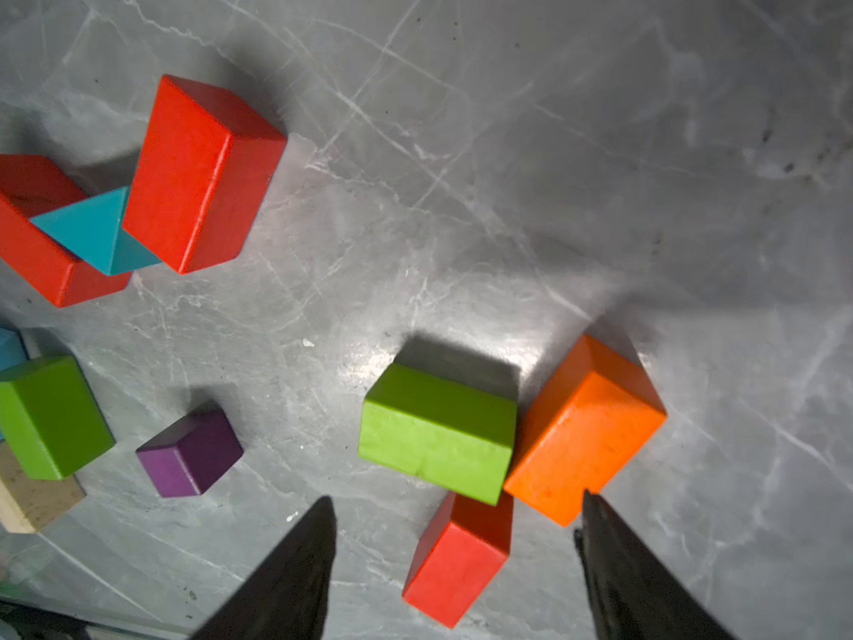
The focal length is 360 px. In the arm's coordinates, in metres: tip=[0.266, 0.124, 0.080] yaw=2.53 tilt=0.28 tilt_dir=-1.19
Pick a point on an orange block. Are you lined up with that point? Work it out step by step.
Orange block: at (594, 416)
Going straight down, the gripper lands at: (477, 397)
Error right in the picture ≈ 0.043 m
Error up in the picture ≈ 0.008 m, after correcting for the viewing angle (in raw pixels, the point is below the landing spot)
Picture right, in the arm's axes = (cos(yaw), sin(yaw)) = (cos(2.53), sin(2.53)) = (-0.819, 0.574)
Picture up, in the arm's axes = (-sin(yaw), cos(yaw)) = (-0.574, -0.819)
Move = error right × picture right + error up × picture up = 0.043 × (-0.819, 0.574) + 0.008 × (-0.574, -0.819) = (-0.040, 0.018) m
Target = tip + move = (0.266, 0.124) + (-0.040, 0.018) = (0.226, 0.142) m
Distance to move = √((-0.040)² + 0.018²) = 0.044 m
Lined up (within 0.02 m)? 0.044 ≥ 0.02, so no
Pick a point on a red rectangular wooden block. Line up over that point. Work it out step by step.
Red rectangular wooden block: at (214, 148)
Going straight down, the gripper lands at: (477, 397)
Error right in the picture ≈ -0.090 m
Error up in the picture ≈ 0.090 m
Picture right, in the arm's axes = (cos(yaw), sin(yaw)) = (cos(2.53), sin(2.53)) = (-0.819, 0.574)
Picture up, in the arm's axes = (-sin(yaw), cos(yaw)) = (-0.574, -0.819)
Move = error right × picture right + error up × picture up = -0.090 × (-0.819, 0.574) + 0.090 × (-0.574, -0.819) = (0.022, -0.125) m
Target = tip + move = (0.266, 0.124) + (0.022, -0.125) = (0.288, -0.001) m
Distance to move = √(0.022² + (-0.125)²) = 0.127 m
Lined up before the move (within 0.02 m)? 0.127 ≥ 0.02, so no
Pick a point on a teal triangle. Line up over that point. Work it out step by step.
Teal triangle: at (82, 225)
Going straight down, the gripper lands at: (477, 397)
Error right in the picture ≈ -0.160 m
Error up in the picture ≈ 0.064 m
Picture right, in the arm's axes = (cos(yaw), sin(yaw)) = (cos(2.53), sin(2.53)) = (-0.819, 0.574)
Picture up, in the arm's axes = (-sin(yaw), cos(yaw)) = (-0.574, -0.819)
Move = error right × picture right + error up × picture up = -0.160 × (-0.819, 0.574) + 0.064 × (-0.574, -0.819) = (0.094, -0.144) m
Target = tip + move = (0.266, 0.124) + (0.094, -0.144) = (0.360, -0.020) m
Distance to move = √(0.094² + (-0.144)²) = 0.172 m
Lined up before the move (within 0.02 m)? 0.172 ≥ 0.02, so no
